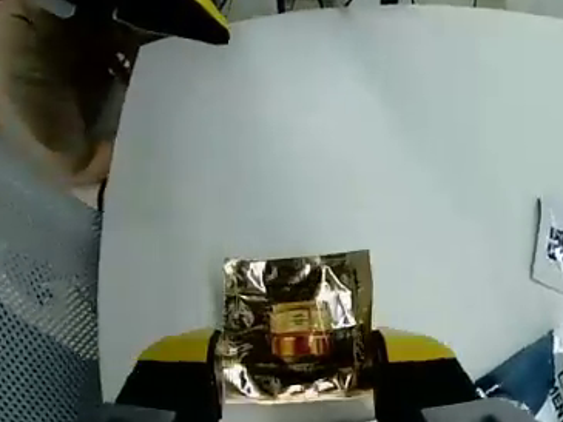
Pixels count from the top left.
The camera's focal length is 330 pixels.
Find the distance between the surface at 198,305 and the camera.
A. 15.1 cm
B. 8.4 cm
-> A
Estimate the camera's range to the surface at 437,287.
A. 31.3 cm
B. 14.5 cm
C. 6.7 cm
-> B
Next: the surface at 428,100 or the surface at 483,204, which is closer to the camera?
A. the surface at 483,204
B. the surface at 428,100
-> A
Judge whether the surface at 424,305 lies more than 10 cm away from the camera.
A. Yes
B. No
-> A
In this picture, how far from the camera is the surface at 295,236?
A. 16.8 cm
B. 27.4 cm
-> A
What's the depth to the surface at 316,48?
A. 50.1 cm
B. 14.1 cm
C. 7.5 cm
D. 26.6 cm
-> D
